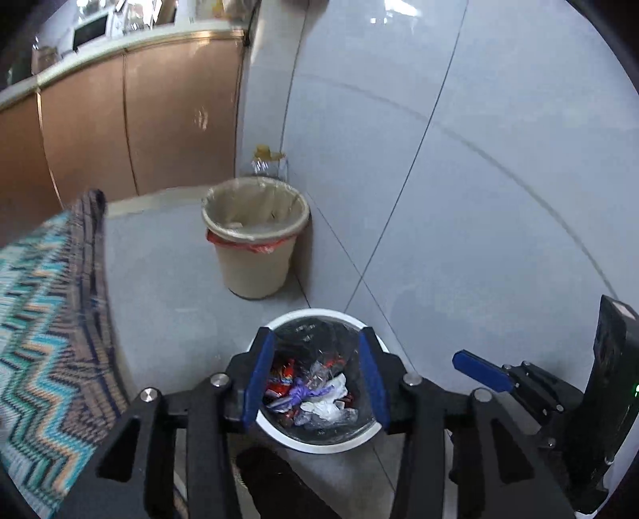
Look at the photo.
Q1. Do you think the point at (173, 91) or the point at (355, 428) is closer to the camera?
(A) the point at (173, 91) (B) the point at (355, 428)
A1. (B) the point at (355, 428)

Q2. Could you work out the distance between the point at (355, 428) and the point at (454, 303)?
(A) 79.2 cm (B) 43.6 cm (C) 24.1 cm
A2. (C) 24.1 cm

Q3. Roughly how far is the point at (208, 244) from the point at (422, 375) in the actual scene?
(A) 140.6 cm (B) 80.3 cm
A3. (B) 80.3 cm

Q4. I'm trying to figure out if the point at (422, 375) or the point at (208, 244) is closer to the camera. Which?
(A) the point at (208, 244) (B) the point at (422, 375)
A4. (B) the point at (422, 375)

Q5. Please tell me the depth of the point at (155, 334) as seen from the camera.
(A) 40.6 cm (B) 28.6 cm (C) 57.5 cm (D) 81.5 cm
A5. (C) 57.5 cm

Q6. How far from the camera would you say the point at (454, 303) is?
(A) 76.9 cm (B) 26.5 cm (C) 45.1 cm
A6. (B) 26.5 cm

